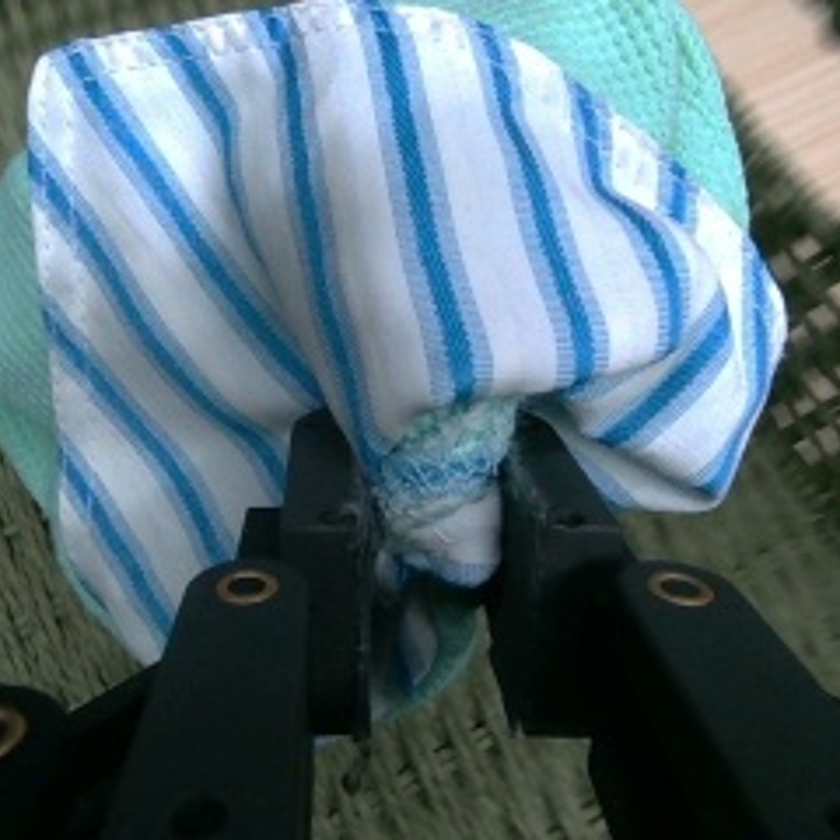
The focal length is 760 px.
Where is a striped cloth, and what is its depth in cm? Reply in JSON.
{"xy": [369, 229], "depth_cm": 8.1}
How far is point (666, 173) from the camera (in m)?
0.089
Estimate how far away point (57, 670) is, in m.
0.194
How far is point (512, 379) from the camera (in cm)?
8.1
